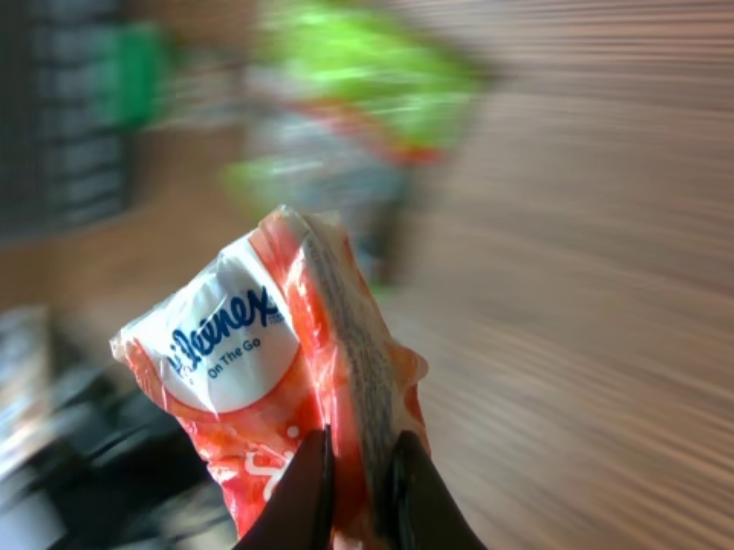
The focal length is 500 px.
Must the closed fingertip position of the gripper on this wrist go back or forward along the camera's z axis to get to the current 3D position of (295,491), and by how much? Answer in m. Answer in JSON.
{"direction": "back", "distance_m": 0.026}

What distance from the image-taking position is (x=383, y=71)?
0.900ft

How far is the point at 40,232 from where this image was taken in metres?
0.506

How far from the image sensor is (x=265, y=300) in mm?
99

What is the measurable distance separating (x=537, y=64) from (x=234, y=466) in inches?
7.89

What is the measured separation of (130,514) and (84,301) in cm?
39.3

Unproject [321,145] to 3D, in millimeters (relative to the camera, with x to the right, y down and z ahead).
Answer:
(-29, -83, 318)

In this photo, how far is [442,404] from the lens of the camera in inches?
11.10

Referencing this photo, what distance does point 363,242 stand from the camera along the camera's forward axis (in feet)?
1.003

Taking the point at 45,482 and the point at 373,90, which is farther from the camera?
the point at 45,482

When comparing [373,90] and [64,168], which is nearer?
[373,90]

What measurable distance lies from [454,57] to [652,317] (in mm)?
150

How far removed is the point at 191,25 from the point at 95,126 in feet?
0.595

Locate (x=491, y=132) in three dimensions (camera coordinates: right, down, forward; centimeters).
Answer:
(5.9, -6.8, 23.6)

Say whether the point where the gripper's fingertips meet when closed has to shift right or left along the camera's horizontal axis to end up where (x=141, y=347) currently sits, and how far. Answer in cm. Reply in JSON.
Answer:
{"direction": "left", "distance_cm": 5.0}

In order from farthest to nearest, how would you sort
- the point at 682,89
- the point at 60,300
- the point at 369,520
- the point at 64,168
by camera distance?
1. the point at 60,300
2. the point at 64,168
3. the point at 682,89
4. the point at 369,520

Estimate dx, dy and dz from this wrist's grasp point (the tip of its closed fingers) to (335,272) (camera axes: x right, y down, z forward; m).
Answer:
(-0.006, -0.035, 0.002)

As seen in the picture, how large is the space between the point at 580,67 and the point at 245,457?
195mm

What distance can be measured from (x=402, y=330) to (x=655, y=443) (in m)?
0.138

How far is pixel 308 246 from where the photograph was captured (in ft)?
0.311

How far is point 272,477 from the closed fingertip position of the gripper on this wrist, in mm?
26

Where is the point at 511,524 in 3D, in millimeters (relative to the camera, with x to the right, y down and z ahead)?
(77, 132, 261)

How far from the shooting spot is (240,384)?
10.1cm

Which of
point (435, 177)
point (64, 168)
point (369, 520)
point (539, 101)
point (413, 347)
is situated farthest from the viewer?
point (64, 168)

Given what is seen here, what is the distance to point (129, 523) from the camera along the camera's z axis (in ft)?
1.357

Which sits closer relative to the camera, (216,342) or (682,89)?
(216,342)

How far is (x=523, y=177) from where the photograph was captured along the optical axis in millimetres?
228
